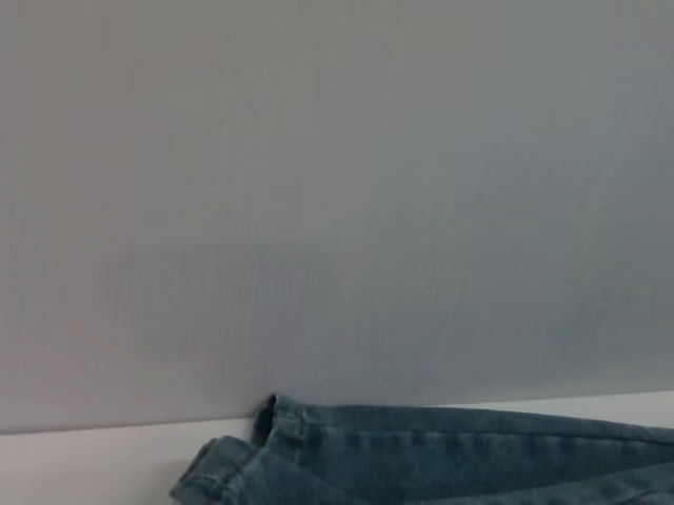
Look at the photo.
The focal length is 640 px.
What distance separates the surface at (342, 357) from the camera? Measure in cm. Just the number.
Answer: 32.7
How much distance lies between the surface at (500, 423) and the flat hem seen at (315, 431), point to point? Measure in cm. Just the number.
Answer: 11.0
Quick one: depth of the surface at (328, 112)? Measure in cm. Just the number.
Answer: 23.5
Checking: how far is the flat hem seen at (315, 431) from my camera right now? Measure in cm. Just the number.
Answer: 35.1
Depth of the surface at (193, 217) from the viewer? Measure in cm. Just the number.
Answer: 25.3
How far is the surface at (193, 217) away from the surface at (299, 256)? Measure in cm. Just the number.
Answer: 4.9
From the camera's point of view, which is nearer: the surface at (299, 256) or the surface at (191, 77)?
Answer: surface at (191, 77)
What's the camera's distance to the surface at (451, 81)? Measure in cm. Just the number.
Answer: 23.7
